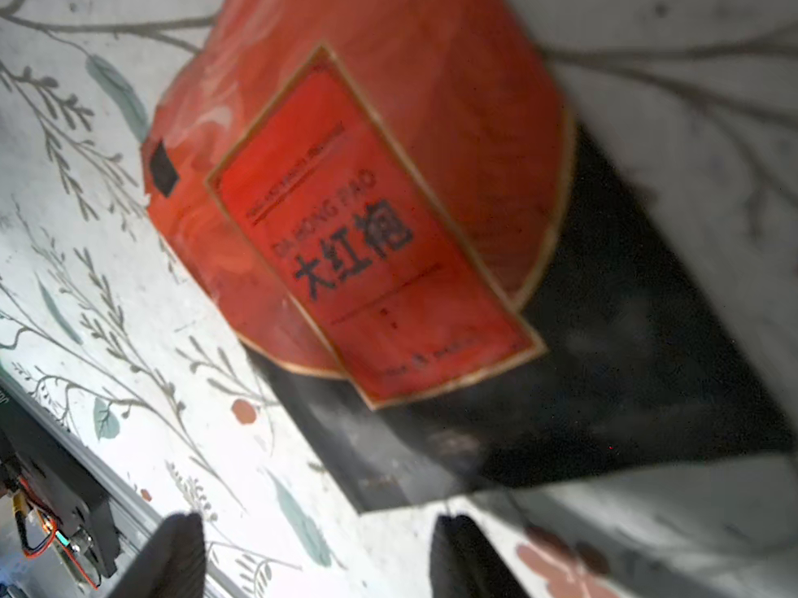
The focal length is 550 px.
Is the closest approach of the TCP's axis to the end red tea bag near (463, 307) within 32 mm? -> no
